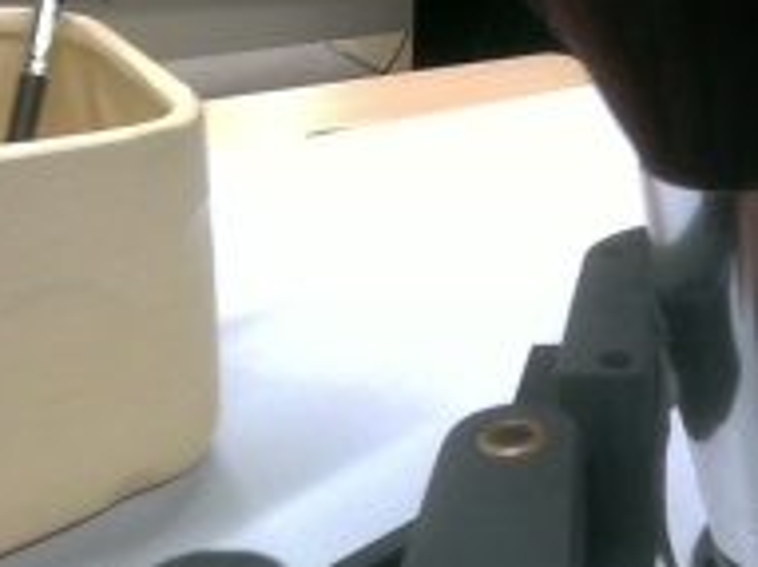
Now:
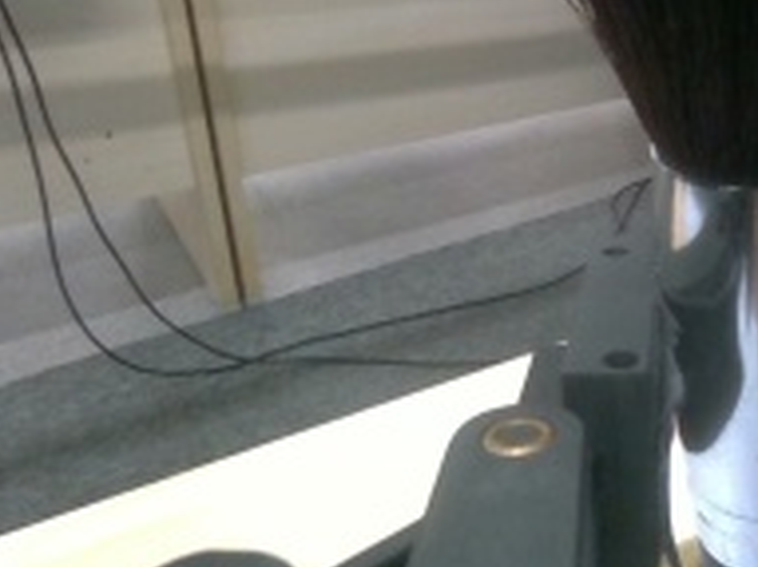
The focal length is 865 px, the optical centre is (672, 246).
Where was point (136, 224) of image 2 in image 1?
out of view
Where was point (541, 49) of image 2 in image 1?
out of view
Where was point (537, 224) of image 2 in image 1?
hidden
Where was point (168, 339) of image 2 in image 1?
out of view
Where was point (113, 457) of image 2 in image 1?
out of view
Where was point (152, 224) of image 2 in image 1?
out of view
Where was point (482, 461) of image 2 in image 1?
on the gripper
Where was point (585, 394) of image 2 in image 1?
on the gripper
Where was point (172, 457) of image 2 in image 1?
out of view
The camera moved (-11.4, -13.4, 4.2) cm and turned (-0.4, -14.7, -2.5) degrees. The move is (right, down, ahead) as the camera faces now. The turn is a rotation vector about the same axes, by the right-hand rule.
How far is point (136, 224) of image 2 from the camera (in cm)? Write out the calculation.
Same point in image 1: out of view, so can't triangulate
Depth ≈ 133.6 cm
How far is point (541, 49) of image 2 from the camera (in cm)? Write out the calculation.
Same point in image 1: out of view, so can't triangulate
Depth ≈ 156.8 cm
